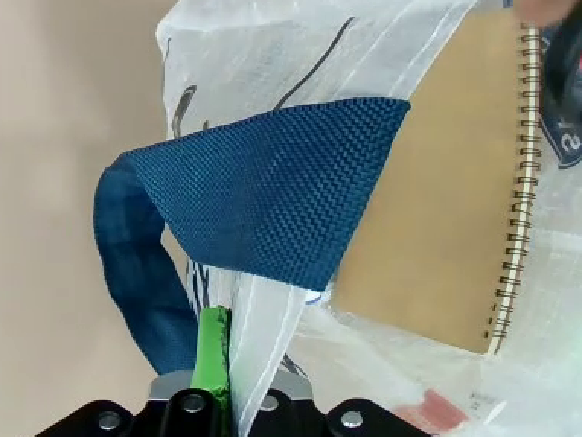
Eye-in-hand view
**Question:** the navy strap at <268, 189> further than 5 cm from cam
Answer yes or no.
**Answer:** Yes

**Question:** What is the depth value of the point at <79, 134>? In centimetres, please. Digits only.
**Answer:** 36.3

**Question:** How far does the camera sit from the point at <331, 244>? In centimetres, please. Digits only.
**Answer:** 11.7

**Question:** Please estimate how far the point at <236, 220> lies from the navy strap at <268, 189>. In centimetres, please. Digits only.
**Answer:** 1.2

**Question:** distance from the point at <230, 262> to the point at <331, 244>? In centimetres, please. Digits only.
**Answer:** 2.8

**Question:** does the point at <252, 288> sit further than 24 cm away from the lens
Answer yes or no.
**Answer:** No

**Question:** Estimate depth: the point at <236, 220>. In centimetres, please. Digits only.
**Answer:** 13.0

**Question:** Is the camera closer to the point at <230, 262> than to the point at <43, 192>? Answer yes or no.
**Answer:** Yes

